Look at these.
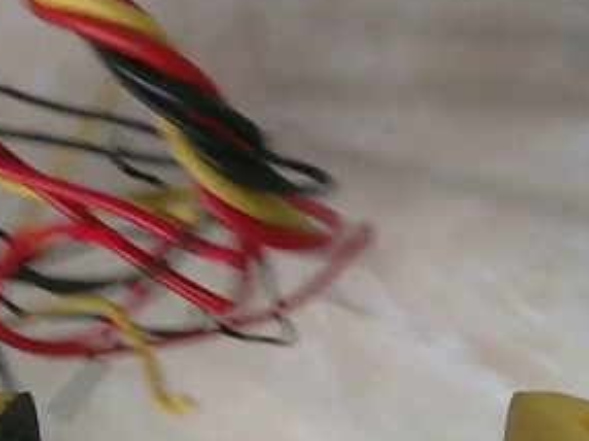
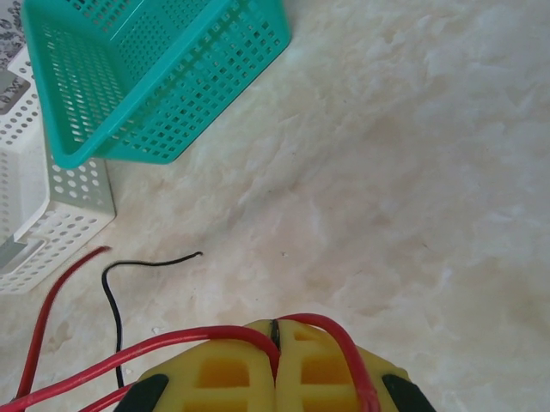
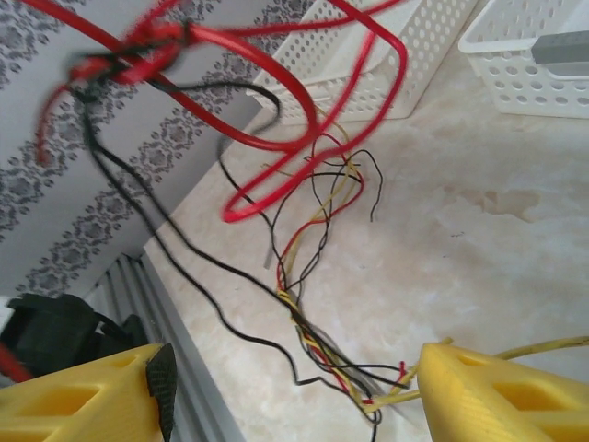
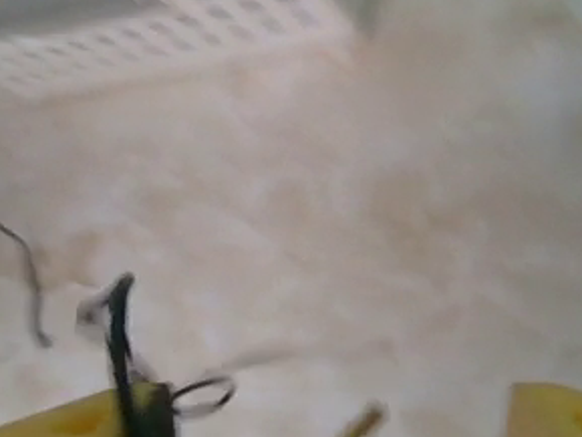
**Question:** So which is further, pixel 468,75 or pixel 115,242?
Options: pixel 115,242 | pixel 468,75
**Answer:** pixel 115,242

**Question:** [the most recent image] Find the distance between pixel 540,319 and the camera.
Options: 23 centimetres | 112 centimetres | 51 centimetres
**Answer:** 23 centimetres

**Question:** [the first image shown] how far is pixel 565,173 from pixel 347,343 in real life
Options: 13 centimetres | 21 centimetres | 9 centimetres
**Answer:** 9 centimetres

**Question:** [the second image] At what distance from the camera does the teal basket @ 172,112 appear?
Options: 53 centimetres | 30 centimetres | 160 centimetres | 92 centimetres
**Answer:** 30 centimetres

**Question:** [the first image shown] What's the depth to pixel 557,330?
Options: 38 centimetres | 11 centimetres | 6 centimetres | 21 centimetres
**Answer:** 21 centimetres

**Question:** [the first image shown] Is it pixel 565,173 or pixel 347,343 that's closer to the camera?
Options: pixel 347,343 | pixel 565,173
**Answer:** pixel 565,173

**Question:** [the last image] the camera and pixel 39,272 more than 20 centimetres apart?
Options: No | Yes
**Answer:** Yes

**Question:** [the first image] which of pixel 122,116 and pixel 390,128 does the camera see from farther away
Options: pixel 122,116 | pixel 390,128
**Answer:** pixel 122,116

